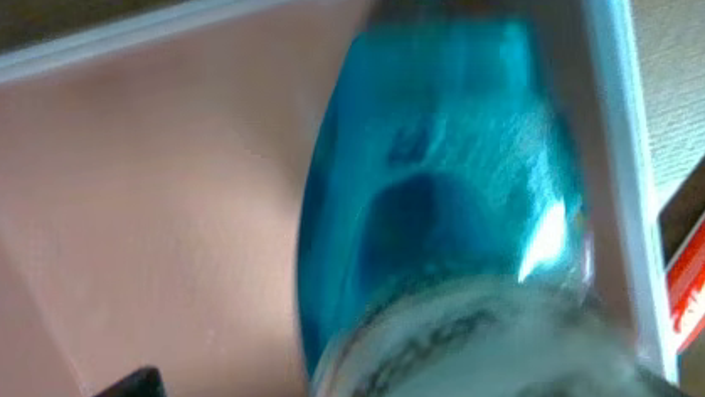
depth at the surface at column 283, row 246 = 0.208 meters
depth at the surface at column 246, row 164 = 0.200 meters
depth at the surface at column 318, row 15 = 0.184 meters
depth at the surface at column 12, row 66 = 0.191 meters
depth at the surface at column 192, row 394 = 0.228 meters
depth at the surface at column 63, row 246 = 0.210 meters
